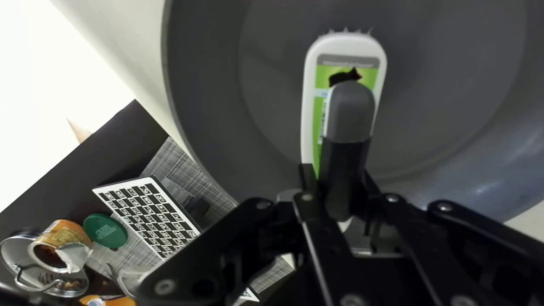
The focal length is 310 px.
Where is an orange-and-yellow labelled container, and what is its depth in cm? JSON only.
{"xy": [68, 234], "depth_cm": 61.1}
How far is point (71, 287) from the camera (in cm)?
75.5
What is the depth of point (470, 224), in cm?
11.0
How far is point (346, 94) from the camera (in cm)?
12.7
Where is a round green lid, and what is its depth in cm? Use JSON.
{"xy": [105, 230], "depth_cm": 62.3}
